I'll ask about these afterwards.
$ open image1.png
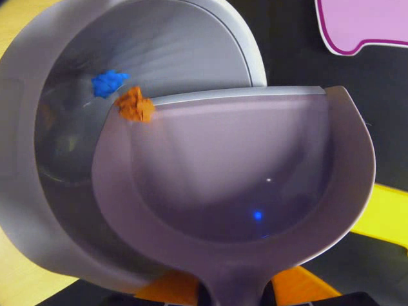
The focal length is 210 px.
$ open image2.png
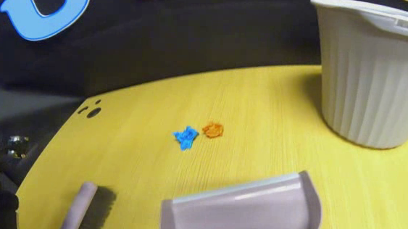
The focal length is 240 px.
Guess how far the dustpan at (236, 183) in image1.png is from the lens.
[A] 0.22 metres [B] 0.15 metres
[B] 0.15 metres

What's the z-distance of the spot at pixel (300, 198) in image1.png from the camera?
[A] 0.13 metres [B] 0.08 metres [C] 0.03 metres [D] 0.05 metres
[A] 0.13 metres

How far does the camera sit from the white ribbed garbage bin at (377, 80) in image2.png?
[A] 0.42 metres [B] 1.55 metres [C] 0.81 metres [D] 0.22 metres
[D] 0.22 metres

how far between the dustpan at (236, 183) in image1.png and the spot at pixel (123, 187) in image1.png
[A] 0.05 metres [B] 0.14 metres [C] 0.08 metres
[C] 0.08 metres

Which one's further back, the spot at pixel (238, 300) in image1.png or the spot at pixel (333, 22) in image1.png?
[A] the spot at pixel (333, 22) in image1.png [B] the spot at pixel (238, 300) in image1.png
[A] the spot at pixel (333, 22) in image1.png

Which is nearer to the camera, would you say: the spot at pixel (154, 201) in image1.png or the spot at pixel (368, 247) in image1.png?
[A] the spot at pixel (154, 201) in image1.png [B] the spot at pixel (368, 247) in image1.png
[A] the spot at pixel (154, 201) in image1.png

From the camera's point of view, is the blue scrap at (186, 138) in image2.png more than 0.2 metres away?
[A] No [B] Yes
[B] Yes

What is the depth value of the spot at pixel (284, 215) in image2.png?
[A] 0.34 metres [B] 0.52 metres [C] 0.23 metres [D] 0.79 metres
[C] 0.23 metres

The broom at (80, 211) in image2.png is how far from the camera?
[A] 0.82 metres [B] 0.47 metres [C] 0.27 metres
[C] 0.27 metres

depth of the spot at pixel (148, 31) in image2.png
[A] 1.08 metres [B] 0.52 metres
[B] 0.52 metres

